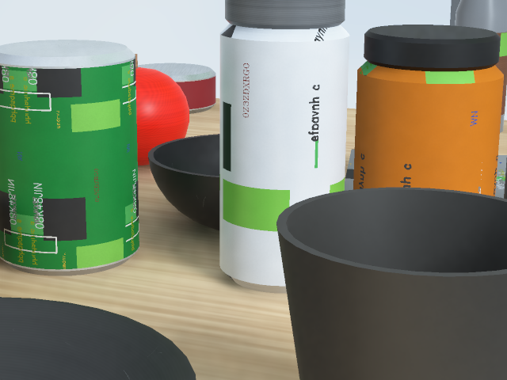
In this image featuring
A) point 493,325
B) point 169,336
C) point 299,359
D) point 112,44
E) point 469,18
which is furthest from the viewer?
point 469,18

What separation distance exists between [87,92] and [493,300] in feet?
0.89

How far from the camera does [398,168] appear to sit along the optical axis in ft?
1.62

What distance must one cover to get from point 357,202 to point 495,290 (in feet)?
0.28

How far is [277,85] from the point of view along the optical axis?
46.8 centimetres

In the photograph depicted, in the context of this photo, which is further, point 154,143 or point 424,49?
point 154,143

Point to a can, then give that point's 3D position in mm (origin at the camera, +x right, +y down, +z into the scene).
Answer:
(68,156), at (-89, -16, 501)

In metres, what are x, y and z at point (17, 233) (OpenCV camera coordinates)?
(-0.118, 0.022, 0.517)

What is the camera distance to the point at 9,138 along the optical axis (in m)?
0.51

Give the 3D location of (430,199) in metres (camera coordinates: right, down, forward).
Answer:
(0.061, 0.003, 0.359)

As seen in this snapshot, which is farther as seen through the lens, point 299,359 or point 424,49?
point 424,49

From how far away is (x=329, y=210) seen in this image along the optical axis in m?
0.35

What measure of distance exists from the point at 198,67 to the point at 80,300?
0.50 m

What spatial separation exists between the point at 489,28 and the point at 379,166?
37.5cm

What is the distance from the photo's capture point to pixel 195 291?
502mm

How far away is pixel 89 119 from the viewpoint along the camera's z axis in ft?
1.64

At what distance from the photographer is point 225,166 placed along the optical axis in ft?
1.63

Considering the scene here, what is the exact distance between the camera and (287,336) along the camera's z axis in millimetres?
450
